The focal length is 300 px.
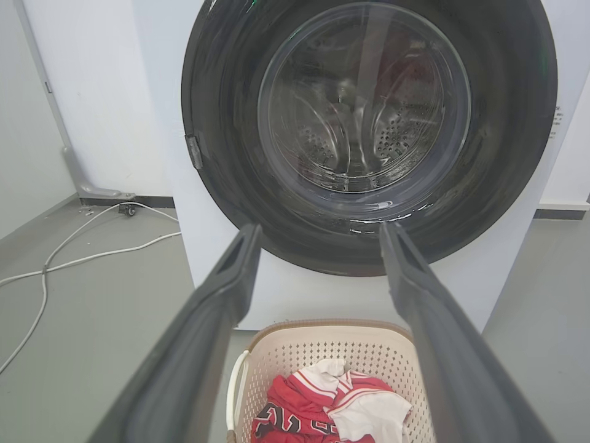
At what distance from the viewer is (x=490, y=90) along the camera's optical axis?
362mm

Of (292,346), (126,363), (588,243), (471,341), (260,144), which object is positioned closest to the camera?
(471,341)

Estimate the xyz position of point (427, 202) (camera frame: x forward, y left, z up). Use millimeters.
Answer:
(471, -214, 30)

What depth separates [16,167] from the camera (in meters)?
1.012

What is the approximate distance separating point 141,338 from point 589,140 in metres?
1.508

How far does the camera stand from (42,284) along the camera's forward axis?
3.015 feet

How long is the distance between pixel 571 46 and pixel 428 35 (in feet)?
0.622

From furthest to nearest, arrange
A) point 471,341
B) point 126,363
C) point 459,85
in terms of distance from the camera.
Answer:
point 126,363 > point 459,85 > point 471,341

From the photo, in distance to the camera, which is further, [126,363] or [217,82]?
[126,363]

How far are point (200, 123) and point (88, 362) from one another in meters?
0.603

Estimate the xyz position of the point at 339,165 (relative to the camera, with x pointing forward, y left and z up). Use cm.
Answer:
(50.9, -7.5, 9.6)

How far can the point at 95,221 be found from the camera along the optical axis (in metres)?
1.216

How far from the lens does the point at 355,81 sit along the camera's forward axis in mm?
436

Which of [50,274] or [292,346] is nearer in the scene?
[292,346]

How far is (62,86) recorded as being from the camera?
3.540ft

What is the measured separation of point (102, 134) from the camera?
115.6 centimetres

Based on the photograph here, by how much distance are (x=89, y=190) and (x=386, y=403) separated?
1.284 m

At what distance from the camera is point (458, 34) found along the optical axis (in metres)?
0.340

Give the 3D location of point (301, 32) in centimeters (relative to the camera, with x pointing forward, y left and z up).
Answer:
(39.9, -0.8, 25.6)

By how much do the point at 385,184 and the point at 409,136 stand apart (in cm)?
8.8

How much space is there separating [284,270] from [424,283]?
520 millimetres

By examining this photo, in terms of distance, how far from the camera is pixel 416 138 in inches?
18.33

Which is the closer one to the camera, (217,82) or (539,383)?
(217,82)
